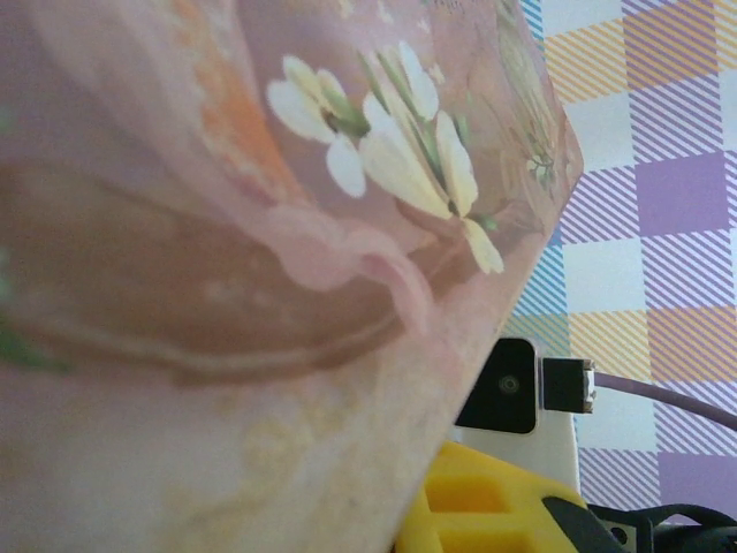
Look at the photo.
### what is distance of the surface at [650, 43] to the camera
[cm] Round it. Digits only.
53

### Depth to the surface at [703, 371], please. [cm] Round it. Digits only.
53

### Depth to the surface at [395, 343], please. [cm] Round it. Digits only.
6

### Give the depth of the surface at [590, 212] relative to the camera. [cm] Round it. Digits only.
57

### How far away does the surface at [496, 146] sit from the point where this was shot, in cm? Round it. Digits only.
10

### Given the surface at [473, 157] and the surface at [706, 338], return the one farther from the camera.
surface at [706, 338]

### How far is the surface at [650, 43] from the surface at [703, 371], in cm? Round it. Digits only.
39

